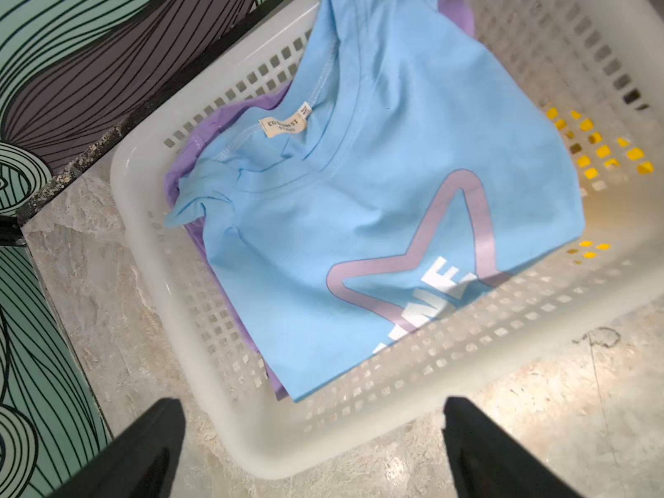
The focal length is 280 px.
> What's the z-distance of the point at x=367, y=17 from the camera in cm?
19.4
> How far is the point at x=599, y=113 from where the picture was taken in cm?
20.8
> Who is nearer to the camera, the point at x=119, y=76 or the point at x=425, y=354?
point at x=425, y=354
